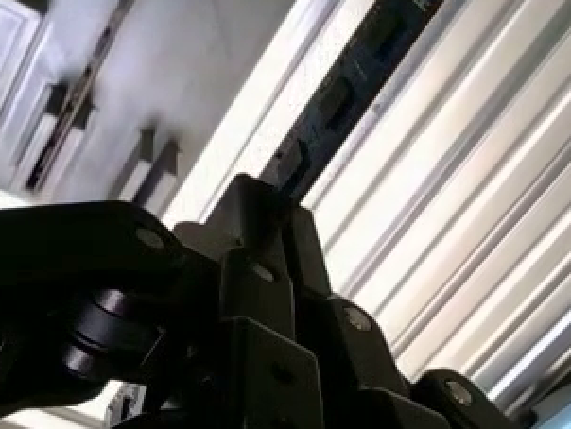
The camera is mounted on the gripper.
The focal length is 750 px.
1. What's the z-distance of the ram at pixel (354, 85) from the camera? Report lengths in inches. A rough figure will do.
About 6 inches.
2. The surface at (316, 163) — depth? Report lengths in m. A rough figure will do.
About 0.15 meters.
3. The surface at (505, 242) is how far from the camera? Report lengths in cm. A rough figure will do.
About 33 centimeters.
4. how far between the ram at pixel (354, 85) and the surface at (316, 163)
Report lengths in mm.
About 16 millimeters.
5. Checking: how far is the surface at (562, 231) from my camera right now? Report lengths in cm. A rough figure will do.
About 33 centimeters.
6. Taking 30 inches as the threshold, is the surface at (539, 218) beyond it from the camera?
Nope.
